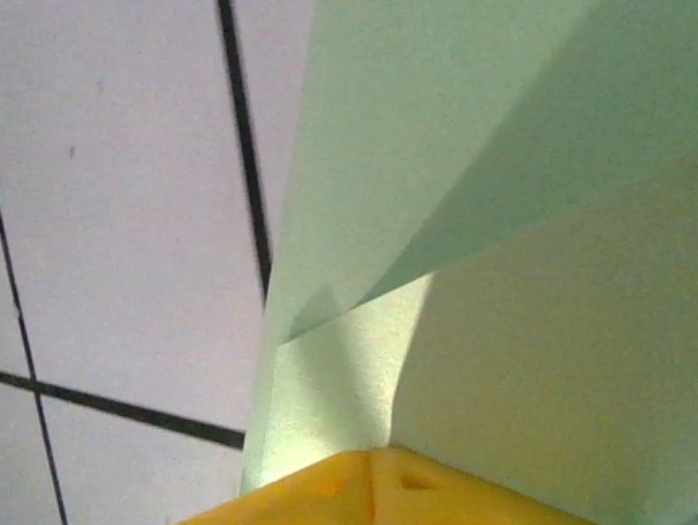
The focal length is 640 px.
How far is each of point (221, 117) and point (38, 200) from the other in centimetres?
7.1

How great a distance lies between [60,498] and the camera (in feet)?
0.576

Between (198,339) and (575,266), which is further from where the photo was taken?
(198,339)

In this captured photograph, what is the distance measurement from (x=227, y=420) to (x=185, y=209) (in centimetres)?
3.9

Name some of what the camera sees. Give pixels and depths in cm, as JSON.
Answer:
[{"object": "folded layers", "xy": [569, 260], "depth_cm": 6.9}]

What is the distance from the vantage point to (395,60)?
0.078 metres

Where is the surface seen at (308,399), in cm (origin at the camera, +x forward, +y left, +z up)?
(10.0, 0.6, -2.1)

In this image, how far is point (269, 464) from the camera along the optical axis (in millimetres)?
108

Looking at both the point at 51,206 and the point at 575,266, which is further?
the point at 51,206

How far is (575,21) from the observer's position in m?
0.064

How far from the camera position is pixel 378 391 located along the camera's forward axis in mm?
90

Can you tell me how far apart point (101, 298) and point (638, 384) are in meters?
0.111

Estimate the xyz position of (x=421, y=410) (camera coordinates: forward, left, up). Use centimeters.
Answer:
(8.6, -1.0, -2.0)

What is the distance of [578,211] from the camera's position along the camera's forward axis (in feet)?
0.222

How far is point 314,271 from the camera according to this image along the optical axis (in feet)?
0.308

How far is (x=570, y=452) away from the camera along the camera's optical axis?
0.073 metres

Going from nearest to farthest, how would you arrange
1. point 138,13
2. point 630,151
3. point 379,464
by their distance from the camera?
point 630,151 → point 379,464 → point 138,13
